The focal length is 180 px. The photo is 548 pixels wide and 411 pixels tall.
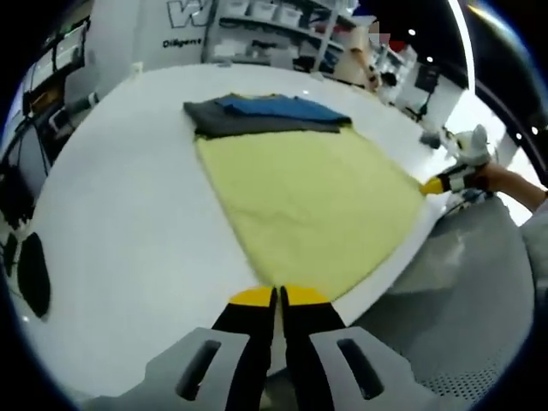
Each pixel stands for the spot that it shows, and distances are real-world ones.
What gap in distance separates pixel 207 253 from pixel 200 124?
19.5 centimetres

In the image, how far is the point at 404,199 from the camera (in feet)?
0.87

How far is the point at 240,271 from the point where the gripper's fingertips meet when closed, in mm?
30

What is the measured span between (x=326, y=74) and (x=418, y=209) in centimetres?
297.3

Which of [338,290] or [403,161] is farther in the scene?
[403,161]

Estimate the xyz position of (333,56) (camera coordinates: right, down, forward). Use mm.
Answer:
(971, -2595, 2276)

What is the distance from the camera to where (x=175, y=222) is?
149mm

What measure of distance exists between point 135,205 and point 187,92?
386 mm

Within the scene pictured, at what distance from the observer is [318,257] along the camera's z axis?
0.16m

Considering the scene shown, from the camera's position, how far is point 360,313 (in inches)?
5.14

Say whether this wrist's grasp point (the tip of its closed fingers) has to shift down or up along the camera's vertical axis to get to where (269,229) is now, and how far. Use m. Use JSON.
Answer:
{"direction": "up", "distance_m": 0.027}

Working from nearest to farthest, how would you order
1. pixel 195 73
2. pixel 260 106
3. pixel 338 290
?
1. pixel 338 290
2. pixel 260 106
3. pixel 195 73

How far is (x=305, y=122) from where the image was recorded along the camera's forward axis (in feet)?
1.14

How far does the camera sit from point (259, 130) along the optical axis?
0.27 metres

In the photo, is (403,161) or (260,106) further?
(403,161)

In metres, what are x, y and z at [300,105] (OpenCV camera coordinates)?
(0.055, -0.244, 0.400)

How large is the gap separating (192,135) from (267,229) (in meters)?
0.19

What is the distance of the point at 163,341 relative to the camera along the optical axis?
0.08 metres

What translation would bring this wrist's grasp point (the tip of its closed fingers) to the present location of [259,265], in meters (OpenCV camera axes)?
(-0.013, -0.001, 0.019)

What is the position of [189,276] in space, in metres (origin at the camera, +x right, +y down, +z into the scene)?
(-0.069, 0.056, 0.123)

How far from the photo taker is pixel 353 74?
1216mm

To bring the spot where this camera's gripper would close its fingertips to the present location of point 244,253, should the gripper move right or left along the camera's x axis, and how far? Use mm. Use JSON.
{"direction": "left", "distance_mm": 25}

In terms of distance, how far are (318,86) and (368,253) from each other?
88.0 centimetres

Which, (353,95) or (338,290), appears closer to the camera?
(338,290)

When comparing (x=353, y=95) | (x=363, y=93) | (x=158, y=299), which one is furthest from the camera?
(x=363, y=93)

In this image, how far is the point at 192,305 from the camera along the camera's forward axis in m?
0.11
